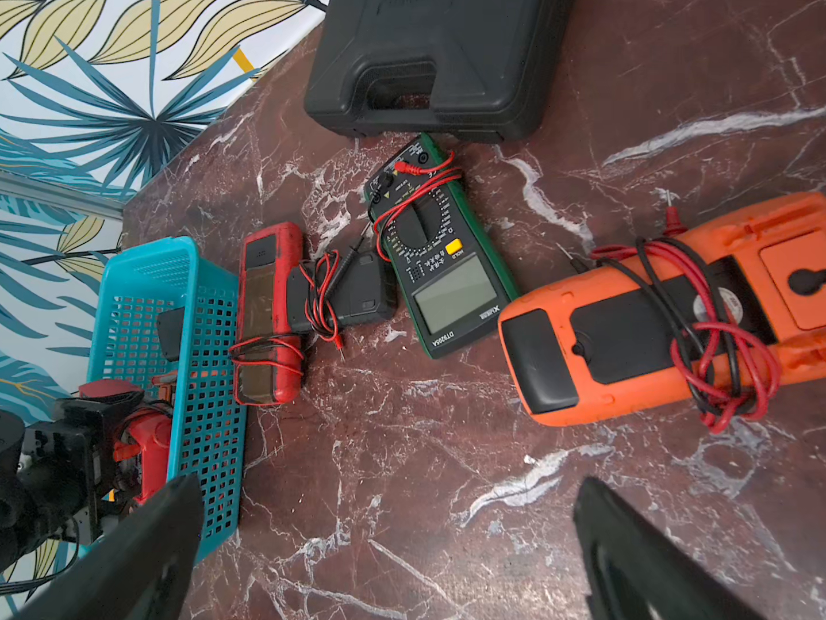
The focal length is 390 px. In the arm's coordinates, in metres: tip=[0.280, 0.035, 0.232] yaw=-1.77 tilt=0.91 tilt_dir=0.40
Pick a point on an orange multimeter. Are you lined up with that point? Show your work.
Orange multimeter: at (807, 295)
Where the gripper would land if it went straight down: (556, 430)
Offset right in the image ≈ 0.118 m
Offset up in the image ≈ 0.064 m
Image right, in the arm's axes = (cos(yaw), sin(yaw)) = (cos(-1.77), sin(-1.77)) = (-0.198, -0.980)
Image up, in the arm's axes = (-sin(yaw), cos(yaw)) = (0.980, -0.198)
Move = offset right · image right + offset up · image up = 0.118 · (-0.198, -0.980) + 0.064 · (0.980, -0.198) = (0.039, -0.128) m
New position = tip + move = (0.280, 0.035) + (0.039, -0.128) = (0.319, -0.093) m
Distance to move = √(0.039² + (-0.128)²) = 0.134 m
Lined up (within 0.02 m)? 0.134 ≥ 0.02, so no
